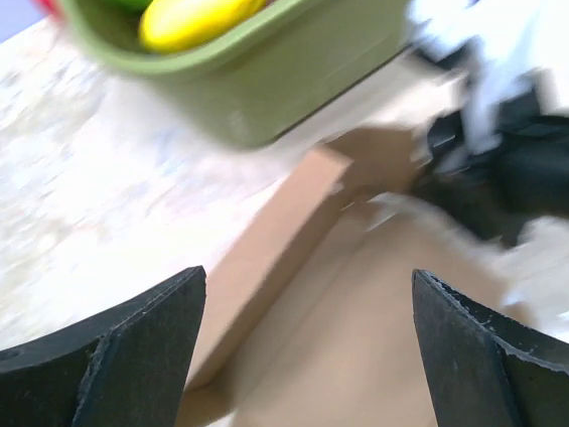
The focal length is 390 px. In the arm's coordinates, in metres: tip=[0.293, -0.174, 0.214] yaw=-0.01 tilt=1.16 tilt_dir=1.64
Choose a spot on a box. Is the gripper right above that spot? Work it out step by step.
Box: at (307, 347)
Where the gripper would land: (355, 309)
Offset right in the picture ≈ -0.042 m
Offset up in the picture ≈ -0.032 m
Picture right, in the arm's axes = (cos(yaw), sin(yaw)) = (cos(-0.01), sin(-0.01)) = (1.000, -0.010)
Picture up, in the arm's axes = (-sin(yaw), cos(yaw)) = (0.010, 1.000)
Move = offset right * picture right + offset up * picture up = -0.042 * (1.000, -0.010) + (-0.032) * (0.010, 1.000) = (-0.042, -0.032) m
Goal = tip + move = (0.293, -0.174) + (-0.042, -0.032) = (0.251, -0.206) m
Distance to move = sqrt((-0.042)^2 + (-0.032)^2) = 0.053 m
Lined up (within 0.02 m)? 0.053 >= 0.02, so no
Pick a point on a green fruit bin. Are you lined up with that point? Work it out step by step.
Green fruit bin: at (247, 86)
Where the gripper would land: (355, 309)
Offset right in the picture ≈ -0.062 m
Offset up in the picture ≈ 0.145 m
Picture right, in the arm's axes = (cos(yaw), sin(yaw)) = (cos(-0.01), sin(-0.01)) = (1.000, -0.010)
Picture up, in the arm's axes = (-sin(yaw), cos(yaw)) = (0.010, 1.000)
Move = offset right * picture right + offset up * picture up = -0.062 * (1.000, -0.010) + 0.145 * (0.010, 1.000) = (-0.061, 0.146) m
Goal = tip + move = (0.293, -0.174) + (-0.061, 0.146) = (0.232, -0.028) m
Distance to move = sqrt((-0.061)^2 + 0.146^2) = 0.158 m
Lined up (within 0.02 m)? 0.158 >= 0.02, so no
